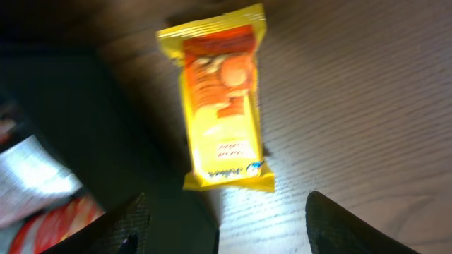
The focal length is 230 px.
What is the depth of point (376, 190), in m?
0.183
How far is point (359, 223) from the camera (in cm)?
6.6
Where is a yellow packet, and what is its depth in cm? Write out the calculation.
Pixel: (210, 45)
Opposite edges: (210, 18), (220, 186)
Apparent span = √((220 - 210)² + (186 - 18)²) = 168 px
Actual span ≈ 10.8 cm
Depth = focal length · actual span / apparent span = 230 · 10.8 / 168 = 14.8 cm
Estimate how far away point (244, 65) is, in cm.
13.4
